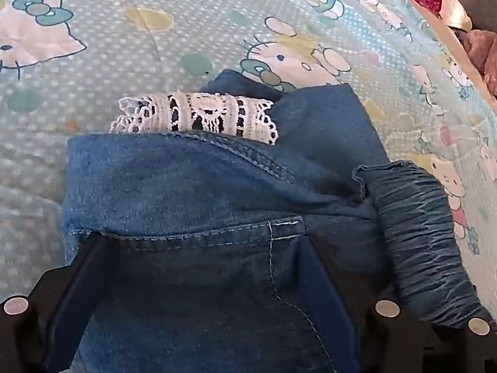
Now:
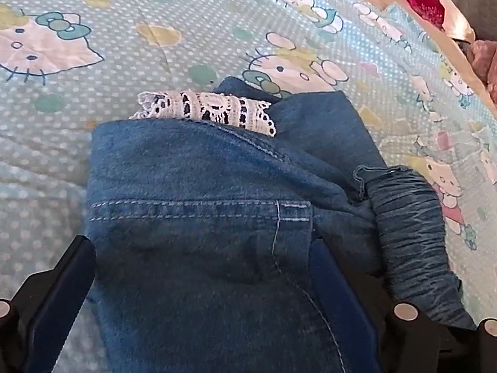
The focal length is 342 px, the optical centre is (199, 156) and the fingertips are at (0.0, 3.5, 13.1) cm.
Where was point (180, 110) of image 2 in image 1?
[167, 119]
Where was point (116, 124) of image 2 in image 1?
[93, 139]
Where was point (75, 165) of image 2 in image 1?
[52, 175]
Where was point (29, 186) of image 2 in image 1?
[2, 203]
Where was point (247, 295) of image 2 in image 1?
[242, 330]
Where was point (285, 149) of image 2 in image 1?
[284, 158]
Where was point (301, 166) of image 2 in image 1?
[298, 180]
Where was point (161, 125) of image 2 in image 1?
[144, 143]
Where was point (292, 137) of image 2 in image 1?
[295, 140]
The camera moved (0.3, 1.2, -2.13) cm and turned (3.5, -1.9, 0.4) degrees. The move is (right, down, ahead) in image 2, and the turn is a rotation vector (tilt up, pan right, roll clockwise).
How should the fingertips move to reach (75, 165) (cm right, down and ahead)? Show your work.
In image 1: (52, 175)
Lens distortion: noticeable, but triangulation still works here
Without the rotation = (52, 175) rotated by (-3.5, 1.9, -0.4) degrees = (65, 197)
Shift in y = 197 − 165 = 32 px
Pixels from centre = 197 − 156 = 41 px
Depth = (focal length × move down − pixels from centre × move ahead) / shift = (342 × 1.2 − 41 × (-2.13)) / 32 = (410.4 − (-87.33)) / 32 = 497.73 / 32 = 15.6 cm
Right of the camera ≈ -5.9 cm
Down from the camera ≈ 0.4 cm
Offset = (right, down, depth) − fingertips = (-5.9, 0.4, 15.6) − (0.0, 3.5, 13.1) = (-5.9, -3.1, 2.5) cm
Is that point where the fingertips would close? no
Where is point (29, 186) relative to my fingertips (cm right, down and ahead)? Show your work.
In image 1: (2, 203)
Lens distortion: noticeable, but triangulation still works here
Without the rotation = (2, 203) rotated by (-3.5, 1.9, -0.4) degrees = (15, 225)
Shift in y = 225 − 186 = 39 px
Pixels from centre = 225 − 156 = 69 px
Depth = (focal length × move down − pixels from centre × move ahead) / shift = (342 × 1.2 − 69 × (-2.13)) / 39 = (410.4 − (-146.97)) / 39 = 557.37 / 39 = 14.3 cm
Right of the camera ≈ -7.8 cm
Down from the camera ≈ 1.4 cm
Offset = (right, down, depth) − fingertips = (-7.8, 1.4, 14.3) − (0.0, 3.5, 13.1) = (-7.8, -2.1, 1.2) cm
Is that point where the fingertips would close? no
